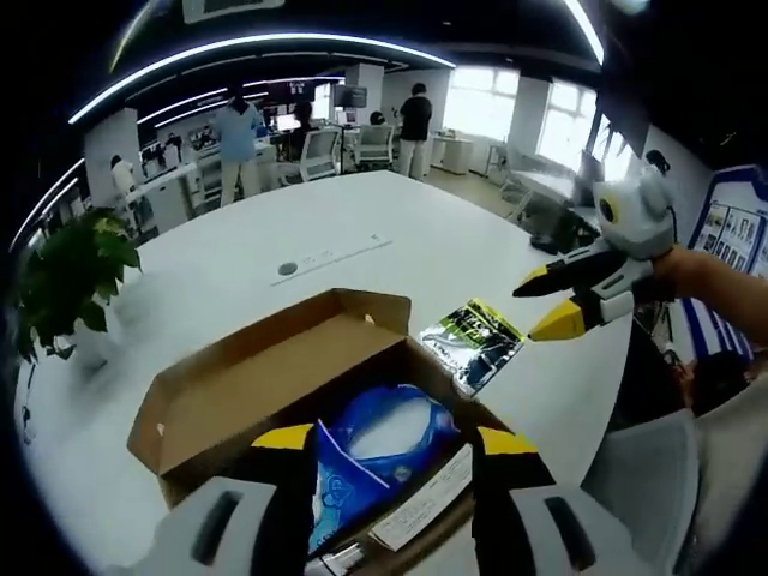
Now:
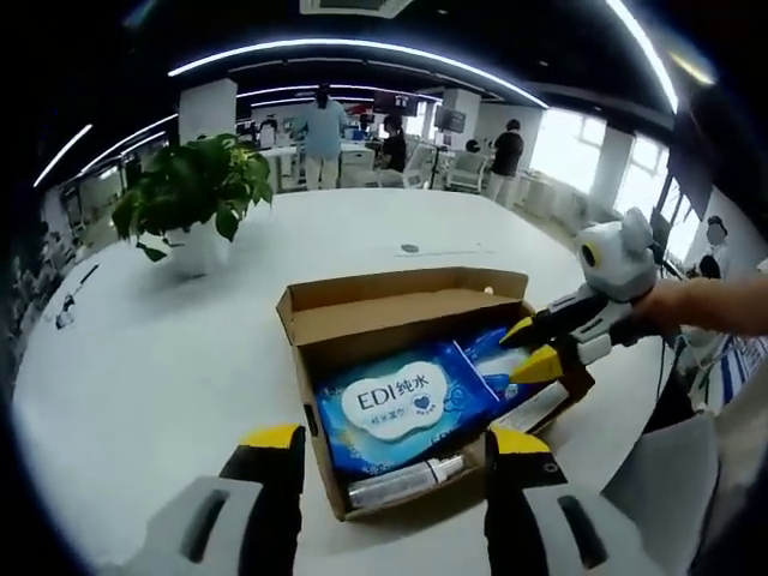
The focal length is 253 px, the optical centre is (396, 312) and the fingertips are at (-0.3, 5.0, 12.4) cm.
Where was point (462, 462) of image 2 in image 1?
[361, 552]
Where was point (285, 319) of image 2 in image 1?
[140, 443]
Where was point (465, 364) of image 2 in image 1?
[335, 450]
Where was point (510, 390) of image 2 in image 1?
[400, 473]
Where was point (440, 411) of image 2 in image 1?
[320, 507]
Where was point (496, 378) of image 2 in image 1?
[374, 463]
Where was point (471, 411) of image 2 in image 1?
[354, 504]
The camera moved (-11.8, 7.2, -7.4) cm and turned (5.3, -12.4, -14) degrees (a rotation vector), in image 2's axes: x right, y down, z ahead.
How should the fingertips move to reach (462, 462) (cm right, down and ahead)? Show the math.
Same point in image 1: (361, 552)
Lens distortion: too large to triangulate
Estimated depth ≈ 21.3 cm
Right of the camera ≈ 6.5 cm
Down from the camera ≈ 14.8 cm
From the fingertips = (right, down, depth) - fingertips = (6.5, 14.8, 21.3) - (-0.3, 5.0, 12.4) = (6.8, 9.8, 8.9) cm
If I closed now, would that point be between the fingertips? no
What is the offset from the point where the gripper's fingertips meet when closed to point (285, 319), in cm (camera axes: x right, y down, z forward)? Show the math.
Same point in image 1: (140, 443)
Lens distortion: too large to triangulate
Estimated depth ≈ 22.7 cm
Right of the camera ≈ -10.7 cm
Down from the camera ≈ 0.7 cm
From the fingertips = (right, down, depth) - fingertips = (-10.7, 0.7, 22.7) - (-0.3, 5.0, 12.4) = (-10.4, -4.3, 10.3) cm
If I closed now, would that point be between the fingertips? no
